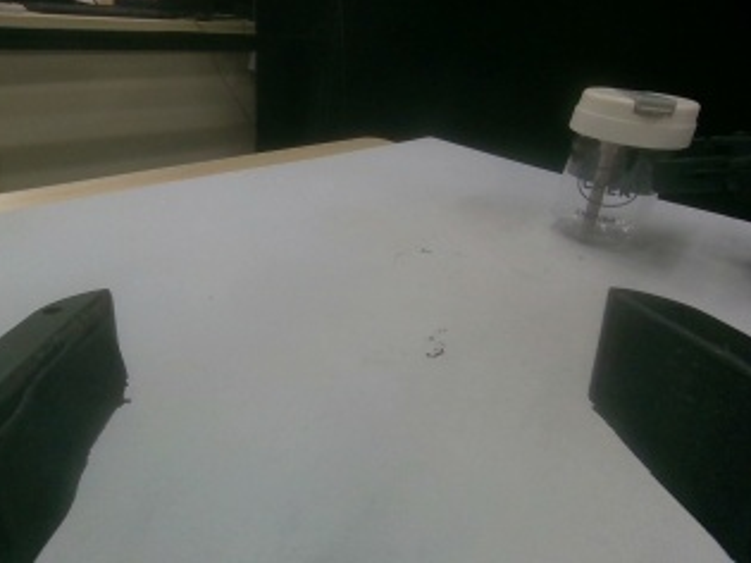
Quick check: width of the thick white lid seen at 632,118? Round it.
About 4 cm.
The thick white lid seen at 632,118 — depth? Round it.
About 37 cm.
